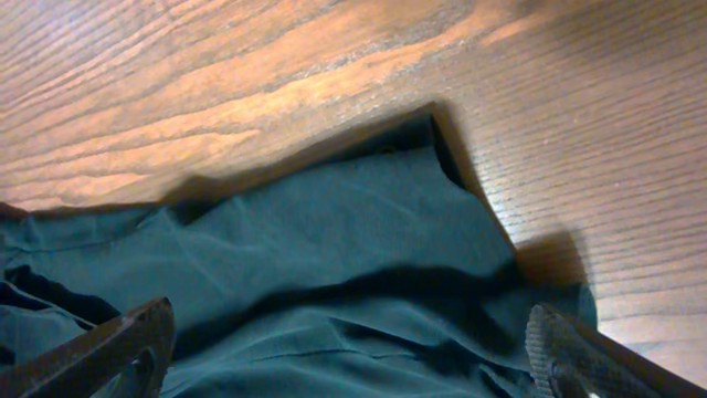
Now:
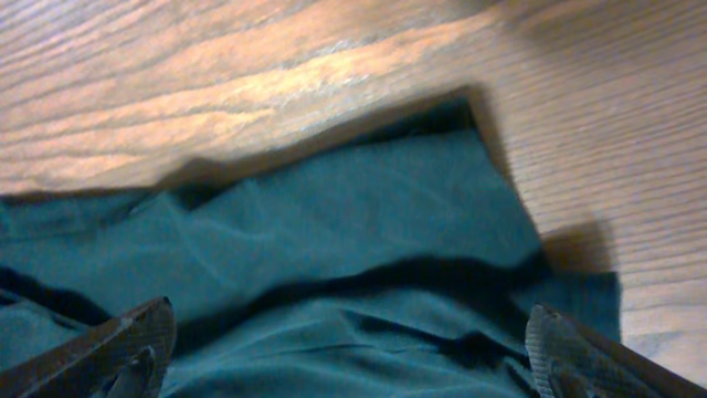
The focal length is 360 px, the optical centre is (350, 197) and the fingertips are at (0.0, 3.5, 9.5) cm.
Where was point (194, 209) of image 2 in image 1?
[189, 224]
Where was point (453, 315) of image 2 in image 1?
[430, 324]
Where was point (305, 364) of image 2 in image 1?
[299, 367]
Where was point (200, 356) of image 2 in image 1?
[202, 358]
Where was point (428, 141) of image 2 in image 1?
[391, 159]
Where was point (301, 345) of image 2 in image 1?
[293, 349]
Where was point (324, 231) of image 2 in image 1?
[306, 243]
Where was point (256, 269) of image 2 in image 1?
[250, 278]
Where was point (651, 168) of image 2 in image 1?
[618, 178]
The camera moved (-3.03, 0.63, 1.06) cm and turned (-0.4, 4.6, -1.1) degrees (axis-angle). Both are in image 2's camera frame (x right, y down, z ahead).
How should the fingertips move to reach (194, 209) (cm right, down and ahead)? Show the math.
In image 1: (189, 224)
Lens distortion: small
With the camera's turn undone = (189, 224) rotated by (0.4, -4.6, 1.1) degrees = (153, 219)
Shift in x = 153 − 194 = -41 px
Pixels from centre = 153 − 350 = -197 px
Depth = (focal length × move right − pixels from centre × move ahead) ÷ shift = (360 × (-3.03) − (-197) × 1.06) ÷ (-41) = (-1090.8 − (-208.82)) ÷ (-41) = -881.98 ÷ (-41) = 21.5 cm
Right of the camera = (x − centre x) × depth ÷ focal length = (194 − 350) × 21.5 ÷ 360 = -9.3 cm
Down from the camera = (y − centre y) × depth ÷ focal length = (209 − 197) × 21.5 ÷ 360 = 0.7 cm
Offset = (right, down, depth) − fingertips = (-9.3, 0.7, 21.5) − (0.0, 3.5, 9.5) = (-9.3, -2.8, 12.0) cm
Between the fingers? no
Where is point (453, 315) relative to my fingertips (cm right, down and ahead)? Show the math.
In image 1: (430, 324)
Lens distortion: small
With the camera's turn undone = (430, 324) rotated by (0.4, -4.6, 1.1) degrees = (398, 321)
Shift in x = 398 − 453 = -55 px
Pixels from centre = 398 − 350 = 48 px
Depth = (focal length × move right − pixels from centre × move ahead) ÷ shift = (360 × (-3.03) − 48 × 1.06) ÷ (-55) = (-1090.8 − 50.88) ÷ (-55) = -1141.68 ÷ (-55) = 20.8 cm
Right of the camera = (x − centre x) × depth ÷ focal length = (453 − 350) × 20.8 ÷ 360 = 6.0 cm
Down from the camera = (y − centre y) × depth ÷ focal length = (315 − 197) × 20.8 ÷ 360 = 6.8 cm
Offset = (right, down, depth) − fingertips = (6.0, 6.8, 20.8) − (0.0, 3.5, 9.5) = (6.0, 3.3, 11.3) cm
Between the fingers? no
